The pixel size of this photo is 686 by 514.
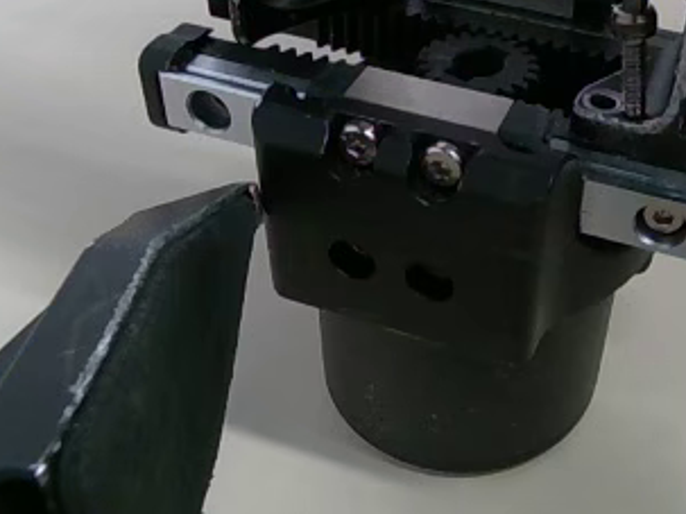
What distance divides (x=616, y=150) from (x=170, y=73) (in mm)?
56

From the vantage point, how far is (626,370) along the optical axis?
6.14 inches

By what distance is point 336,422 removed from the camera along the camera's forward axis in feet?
0.506

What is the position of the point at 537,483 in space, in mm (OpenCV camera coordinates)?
(31, 35, 142)

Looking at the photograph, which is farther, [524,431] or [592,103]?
[524,431]

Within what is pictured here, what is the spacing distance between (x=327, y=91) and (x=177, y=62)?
0.075 ft

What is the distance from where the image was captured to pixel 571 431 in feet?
0.487

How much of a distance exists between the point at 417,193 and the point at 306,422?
67 millimetres

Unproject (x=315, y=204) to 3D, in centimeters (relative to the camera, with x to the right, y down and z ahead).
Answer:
(-0.3, -0.6, 10.6)

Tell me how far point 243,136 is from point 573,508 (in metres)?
0.075

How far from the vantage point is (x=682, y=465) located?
14.2cm

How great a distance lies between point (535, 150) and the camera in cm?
9.4

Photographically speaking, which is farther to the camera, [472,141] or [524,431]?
[524,431]

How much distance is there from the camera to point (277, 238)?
0.114 m

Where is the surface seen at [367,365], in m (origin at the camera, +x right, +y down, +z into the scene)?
(0.004, 0.016, 0.135)

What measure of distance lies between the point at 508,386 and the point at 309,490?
0.037 m

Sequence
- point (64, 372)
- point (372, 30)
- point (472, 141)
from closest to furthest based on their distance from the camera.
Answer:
point (64, 372) < point (472, 141) < point (372, 30)

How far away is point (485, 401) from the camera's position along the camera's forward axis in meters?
0.132

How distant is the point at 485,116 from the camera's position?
98mm

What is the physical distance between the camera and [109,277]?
0.077m

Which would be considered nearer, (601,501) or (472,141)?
(472,141)

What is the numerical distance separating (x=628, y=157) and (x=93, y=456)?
0.061 meters

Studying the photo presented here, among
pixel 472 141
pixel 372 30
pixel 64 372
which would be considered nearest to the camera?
pixel 64 372
